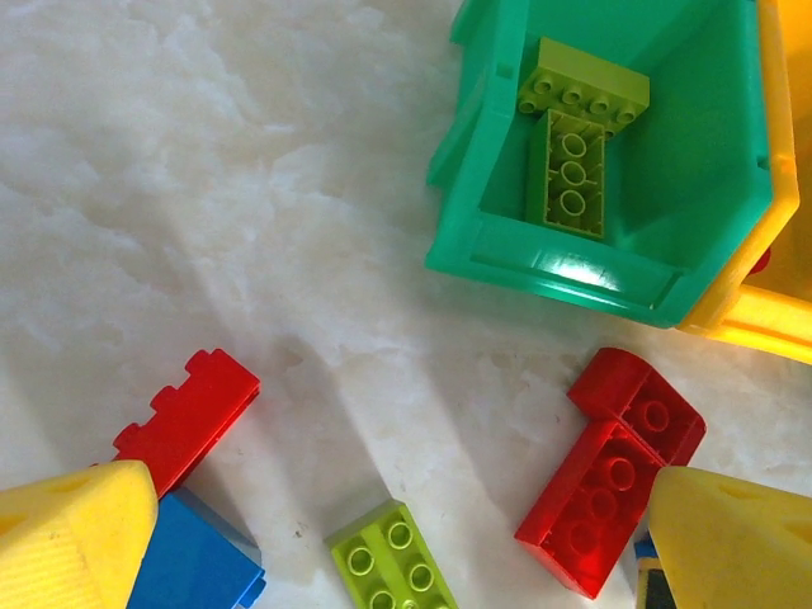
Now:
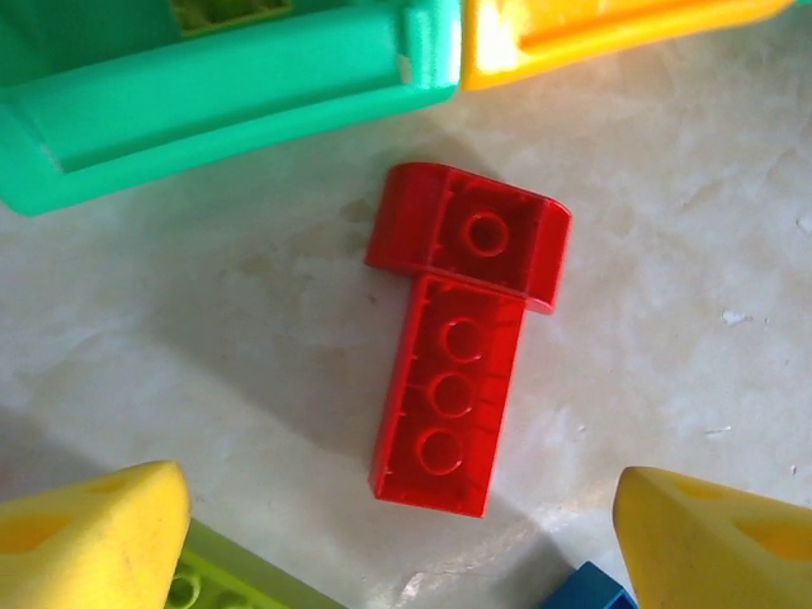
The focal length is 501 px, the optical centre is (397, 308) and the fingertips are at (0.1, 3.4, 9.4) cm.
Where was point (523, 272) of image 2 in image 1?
[670, 451]
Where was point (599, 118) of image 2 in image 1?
[729, 384]
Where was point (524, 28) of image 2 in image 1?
[728, 315]
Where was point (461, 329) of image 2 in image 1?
[622, 466]
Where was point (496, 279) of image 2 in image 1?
[654, 447]
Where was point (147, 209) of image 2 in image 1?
[456, 294]
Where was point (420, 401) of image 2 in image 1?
[580, 499]
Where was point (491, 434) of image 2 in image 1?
[618, 544]
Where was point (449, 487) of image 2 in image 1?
[580, 567]
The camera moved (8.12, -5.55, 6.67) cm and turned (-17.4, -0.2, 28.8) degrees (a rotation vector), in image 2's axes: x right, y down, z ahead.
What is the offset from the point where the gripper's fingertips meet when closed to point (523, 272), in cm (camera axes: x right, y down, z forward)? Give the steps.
Match in image 1: (670, 451)
Lens distortion: small
With the camera's turn undone = (670, 451) rotated by (17.4, 0.2, -28.8) degrees = (670, 153)
Disparity in x = 670 − 523 = 147 px
Pixels from centre = 670 − 397 = 273 px
Depth = (focal length × move right − pixels from centre × move ahead) ÷ disparity = (501 × 8.12 − 273 × 6.67) ÷ 147 = (4068.12 − 1820.91) ÷ 147 = 2247.21 ÷ 147 = 15.3 cm
Right of the camera = (x − centre x) × depth ÷ focal length = (523 − 397) × 15.3 ÷ 501 = 3.8 cm
Down from the camera = (y − centre y) × depth ÷ focal length = (272 − 308) × 15.3 ÷ 501 = -1.1 cm
Offset = (right, down, depth) − fingertips = (3.8, -1.1, 15.3) − (0.1, 3.4, 9.4) = (3.7, -4.5, 5.9) cm
Between the fingers? no
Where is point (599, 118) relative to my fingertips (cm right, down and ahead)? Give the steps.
Match in image 1: (729, 384)
Lens distortion: small
With the camera's turn undone = (729, 384) rotated by (17.4, 0.2, -28.8) degrees = (705, 57)
Disparity in x = 705 − 599 = 106 px
Pixels from centre = 705 − 397 = 308 px
Depth = (focal length × move right − pixels from centre × move ahead) ÷ disparity = (501 × 8.12 − 308 × 6.67) ÷ 106 = (4068.12 − 2054.36) ÷ 106 = 2013.76 ÷ 106 = 19.0 cm
Right of the camera = (x − centre x) × depth ÷ focal length = (599 − 397) × 19.0 ÷ 501 = 7.7 cm
Down from the camera = (y − centre y) × depth ÷ focal length = (118 − 308) × 19.0 ÷ 501 = -7.2 cm
Offset = (right, down, depth) − fingertips = (7.7, -7.2, 19.0) − (0.1, 3.4, 9.4) = (7.6, -10.6, 9.6) cm
Between the fingers? no
